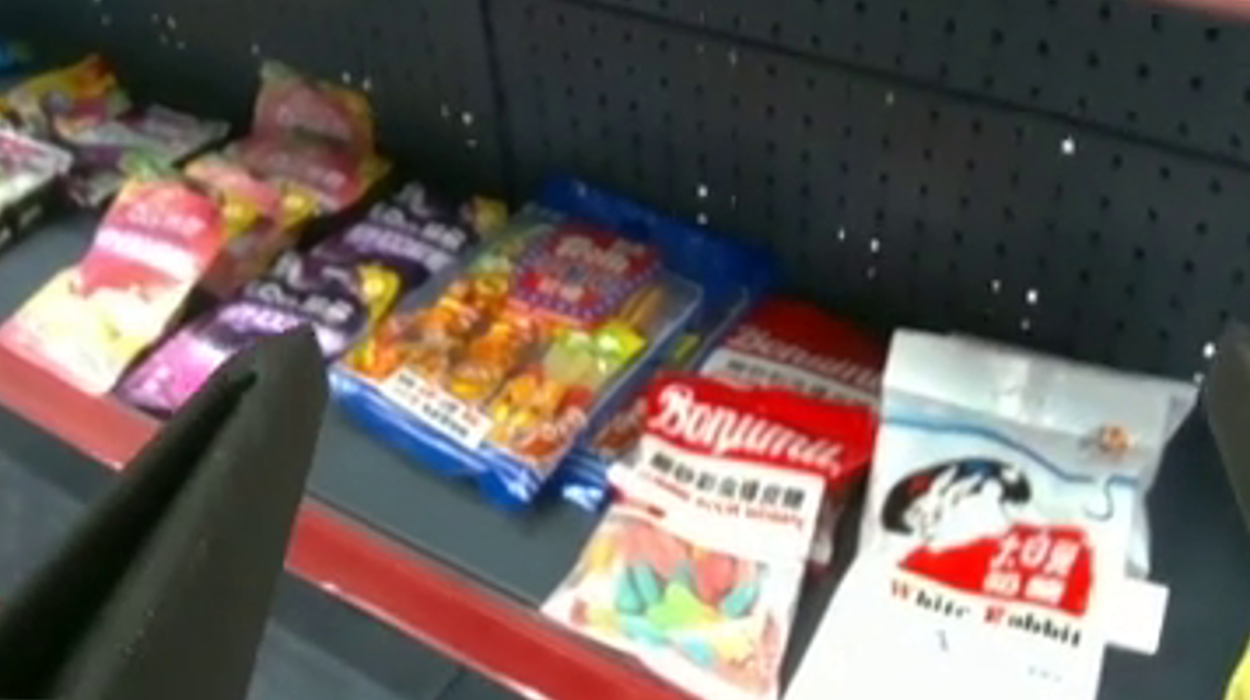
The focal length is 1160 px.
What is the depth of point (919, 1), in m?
0.591
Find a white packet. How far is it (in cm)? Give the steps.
Location: (992, 596)
Endpoints: (862, 528), (1159, 594)
Size in the image = √((1159 - 862)² + (594 - 528)²) = 304 px
Physical size ≈ 14.3 cm
Distance from the camera = focal length × physical size / size in the image = 1160 × 14.3 / 304 = 54.6 cm
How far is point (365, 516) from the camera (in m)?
0.631
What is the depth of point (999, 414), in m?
0.605
